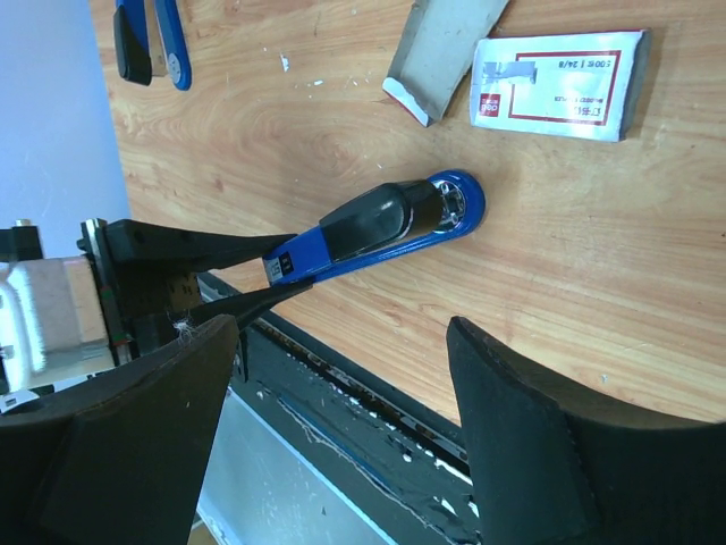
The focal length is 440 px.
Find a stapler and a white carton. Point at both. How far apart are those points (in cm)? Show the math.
Stapler: at (148, 25), depth ≈ 42.0 cm
White carton: at (573, 84), depth ≈ 17.6 cm
Difference in the image plane ≈ 33.1 cm
Depth difference = 42.0 - 17.6 = 24.4 cm
Distance = √(difference in the image plane² + depth difference²) = √(33.1² + 24.4²) = 41.1 cm
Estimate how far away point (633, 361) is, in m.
0.20
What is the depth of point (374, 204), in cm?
20.3
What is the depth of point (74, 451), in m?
0.07
